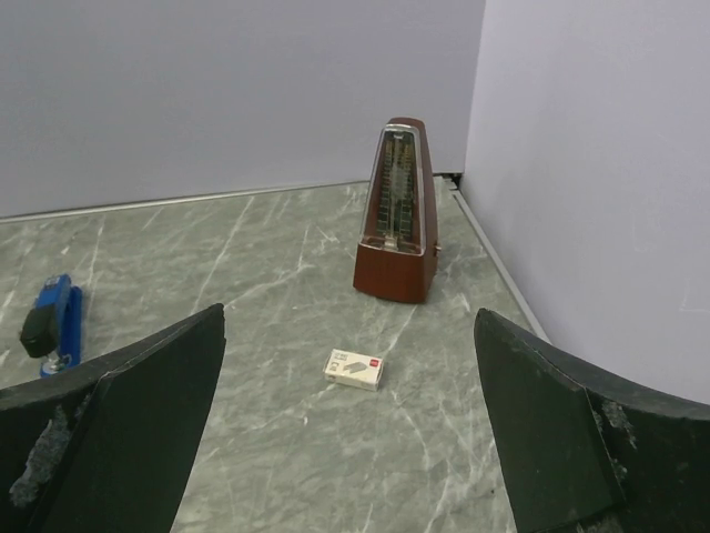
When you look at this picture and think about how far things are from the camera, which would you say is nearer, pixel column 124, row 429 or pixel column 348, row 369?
pixel column 124, row 429
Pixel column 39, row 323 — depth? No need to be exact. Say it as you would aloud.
forty-five centimetres
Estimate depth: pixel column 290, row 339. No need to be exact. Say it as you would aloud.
fifty centimetres
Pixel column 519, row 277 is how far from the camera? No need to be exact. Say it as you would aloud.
sixty centimetres
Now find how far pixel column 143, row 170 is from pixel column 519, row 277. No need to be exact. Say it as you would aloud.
sixty-one centimetres
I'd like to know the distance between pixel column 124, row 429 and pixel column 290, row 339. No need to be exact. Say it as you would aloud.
forty-two centimetres
